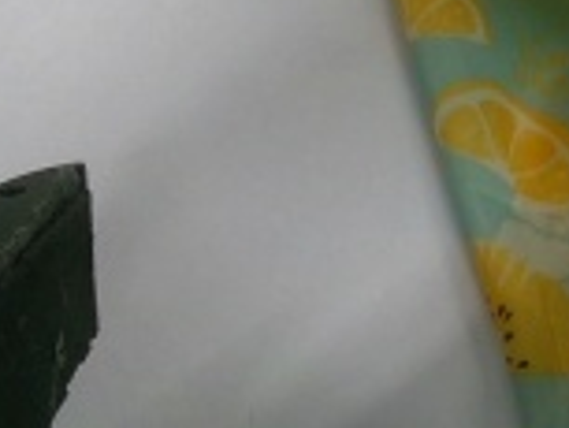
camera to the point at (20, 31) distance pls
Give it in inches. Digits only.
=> 6.5
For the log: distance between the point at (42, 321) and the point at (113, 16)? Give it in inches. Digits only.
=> 3.8
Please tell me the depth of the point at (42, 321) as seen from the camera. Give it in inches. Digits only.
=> 3.3
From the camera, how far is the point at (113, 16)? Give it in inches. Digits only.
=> 6.5
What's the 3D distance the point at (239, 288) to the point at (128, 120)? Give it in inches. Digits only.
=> 1.6
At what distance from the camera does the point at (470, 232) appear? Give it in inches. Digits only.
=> 5.8
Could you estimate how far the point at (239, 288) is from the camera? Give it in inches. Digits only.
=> 5.8
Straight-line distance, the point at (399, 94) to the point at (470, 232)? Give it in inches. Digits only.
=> 1.3
